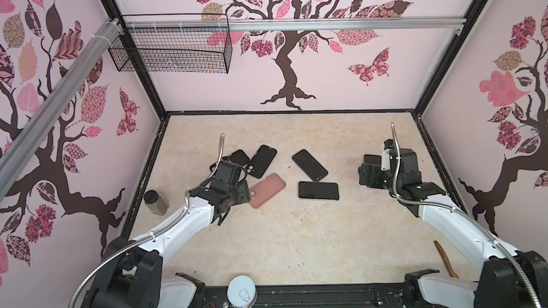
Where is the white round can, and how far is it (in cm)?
(241, 292), 72.2 cm
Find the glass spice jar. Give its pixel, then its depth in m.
(152, 199), 0.858 m
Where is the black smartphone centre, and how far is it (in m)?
(303, 158), 1.082 m
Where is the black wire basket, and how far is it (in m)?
(202, 50), 0.821 m
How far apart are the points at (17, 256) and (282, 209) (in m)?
0.678
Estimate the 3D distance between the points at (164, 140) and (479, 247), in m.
1.078
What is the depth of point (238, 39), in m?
1.018
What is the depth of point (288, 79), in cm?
116.0
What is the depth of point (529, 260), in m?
0.423
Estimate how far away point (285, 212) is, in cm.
93.3
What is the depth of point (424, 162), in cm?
106.7
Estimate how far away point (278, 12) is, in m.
0.935
